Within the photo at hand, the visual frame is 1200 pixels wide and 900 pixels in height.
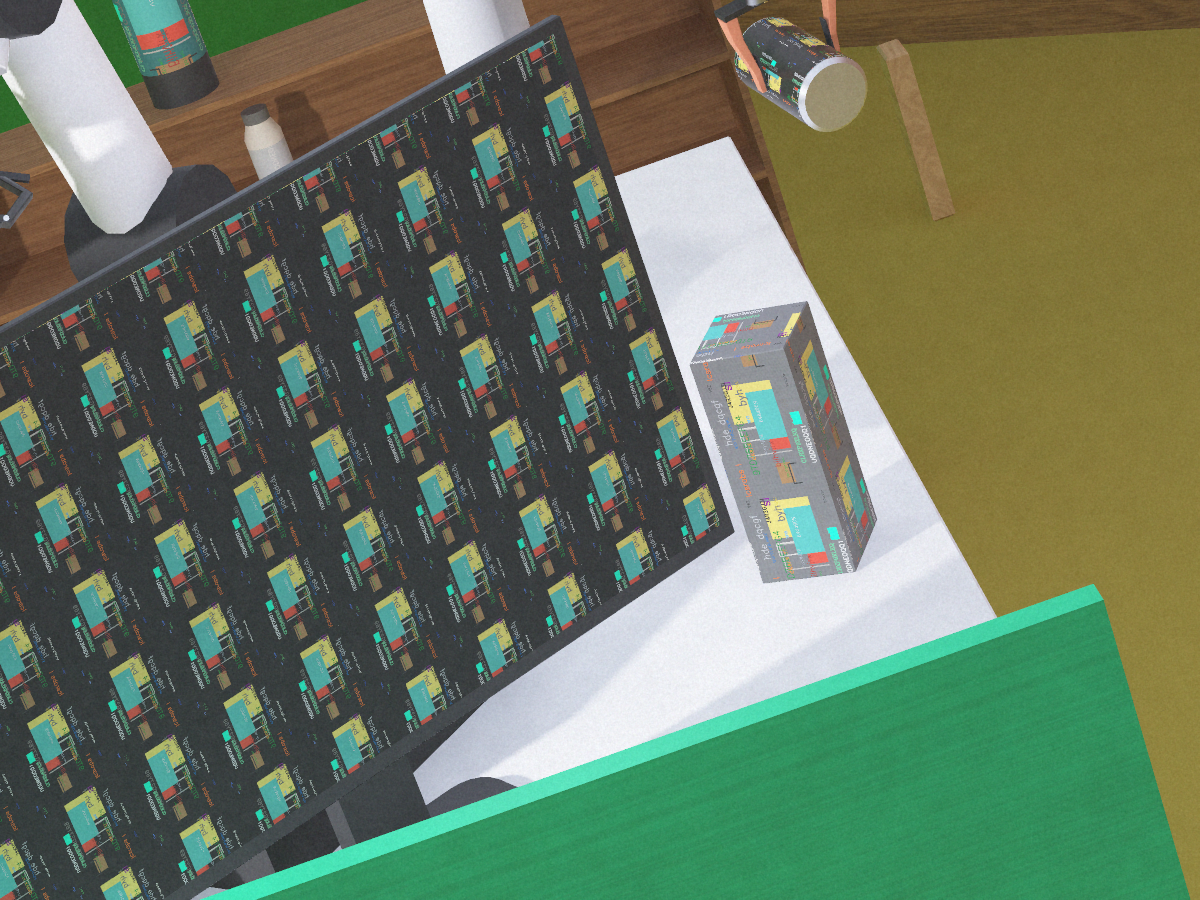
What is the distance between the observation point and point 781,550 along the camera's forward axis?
2476mm

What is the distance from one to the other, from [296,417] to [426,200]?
15.7cm

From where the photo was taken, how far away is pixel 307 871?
1.86 meters

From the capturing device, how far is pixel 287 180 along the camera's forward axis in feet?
6.88

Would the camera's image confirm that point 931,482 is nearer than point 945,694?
No

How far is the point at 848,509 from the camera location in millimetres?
2471

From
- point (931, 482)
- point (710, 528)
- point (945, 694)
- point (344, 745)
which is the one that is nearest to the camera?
point (945, 694)

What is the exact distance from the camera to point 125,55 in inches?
214.07

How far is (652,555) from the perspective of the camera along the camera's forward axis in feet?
7.58

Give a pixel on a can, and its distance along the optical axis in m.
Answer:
(804,74), 2.912 m

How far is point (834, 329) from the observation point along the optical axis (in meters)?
2.84

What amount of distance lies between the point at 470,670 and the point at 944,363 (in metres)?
2.20

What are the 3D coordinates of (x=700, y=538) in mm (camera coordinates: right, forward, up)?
(67, 2334, -59)

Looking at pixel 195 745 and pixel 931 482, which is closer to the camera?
pixel 195 745

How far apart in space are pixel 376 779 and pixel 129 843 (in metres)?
0.18

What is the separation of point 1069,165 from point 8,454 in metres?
2.97

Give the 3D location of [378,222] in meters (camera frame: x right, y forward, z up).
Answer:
(-0.135, 2.139, 0.139)

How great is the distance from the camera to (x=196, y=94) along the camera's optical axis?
3.78m
